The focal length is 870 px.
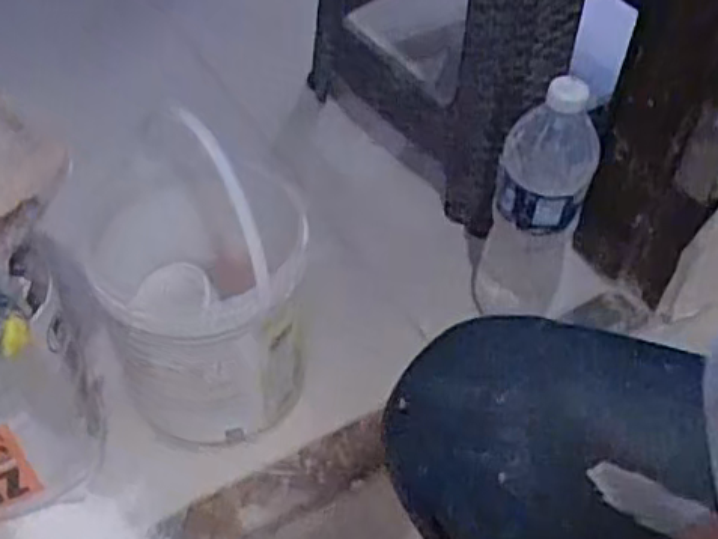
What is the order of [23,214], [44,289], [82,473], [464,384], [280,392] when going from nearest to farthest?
[464,384] < [23,214] < [44,289] < [82,473] < [280,392]

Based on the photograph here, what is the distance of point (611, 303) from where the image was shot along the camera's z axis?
858 millimetres

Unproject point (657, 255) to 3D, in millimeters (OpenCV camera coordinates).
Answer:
(268, -13, 793)

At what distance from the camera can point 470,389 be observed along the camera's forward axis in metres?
0.453

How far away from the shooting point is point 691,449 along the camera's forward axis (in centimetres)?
41.8

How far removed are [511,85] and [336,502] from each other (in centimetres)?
39.6

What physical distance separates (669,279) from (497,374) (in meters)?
0.414

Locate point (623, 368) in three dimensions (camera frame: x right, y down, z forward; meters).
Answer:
(0.137, 0.051, 0.457)

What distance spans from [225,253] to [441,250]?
235 millimetres

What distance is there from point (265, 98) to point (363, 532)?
18.43 inches

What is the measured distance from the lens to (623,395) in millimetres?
443

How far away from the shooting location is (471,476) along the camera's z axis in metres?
0.433

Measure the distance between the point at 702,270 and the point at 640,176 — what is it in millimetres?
104

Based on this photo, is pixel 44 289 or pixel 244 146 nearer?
pixel 44 289

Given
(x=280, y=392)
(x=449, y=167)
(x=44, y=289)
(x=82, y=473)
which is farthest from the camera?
(x=449, y=167)

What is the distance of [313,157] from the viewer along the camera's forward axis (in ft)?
3.038

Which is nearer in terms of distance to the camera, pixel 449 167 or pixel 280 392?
pixel 280 392

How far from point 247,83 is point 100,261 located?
12.17 inches

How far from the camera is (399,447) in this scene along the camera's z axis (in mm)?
451

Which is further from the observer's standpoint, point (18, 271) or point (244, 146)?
point (244, 146)

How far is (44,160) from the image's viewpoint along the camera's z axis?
0.559 meters

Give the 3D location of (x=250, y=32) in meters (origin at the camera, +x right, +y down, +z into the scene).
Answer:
(-0.113, -0.246, 0.903)

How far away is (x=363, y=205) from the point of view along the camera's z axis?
0.920m
